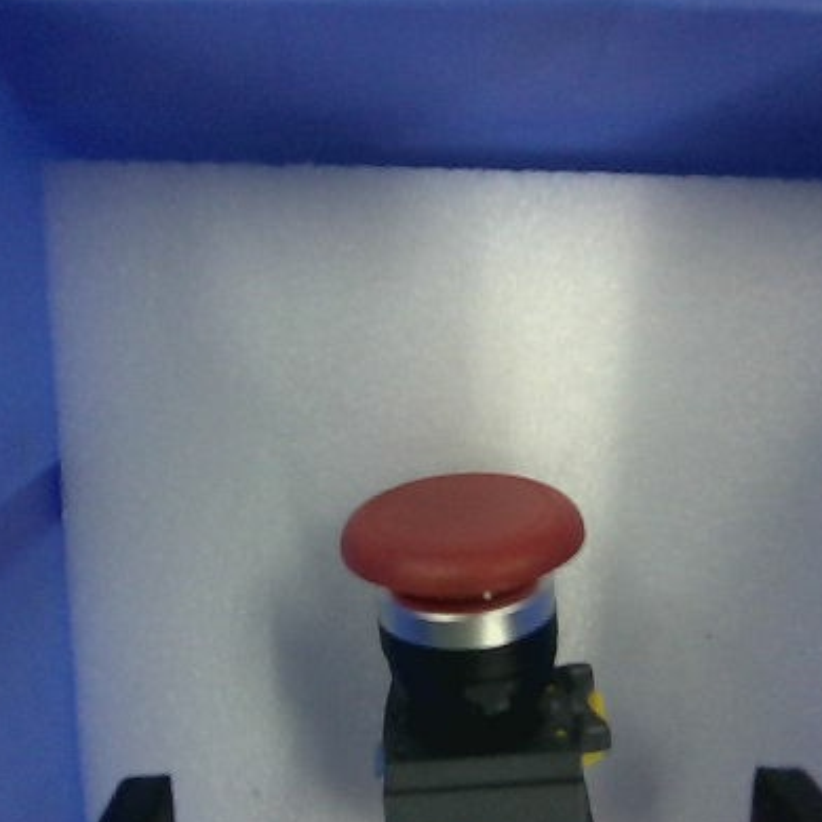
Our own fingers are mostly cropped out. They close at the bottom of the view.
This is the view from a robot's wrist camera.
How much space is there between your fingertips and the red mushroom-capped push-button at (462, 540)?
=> Approx. 43 millimeters
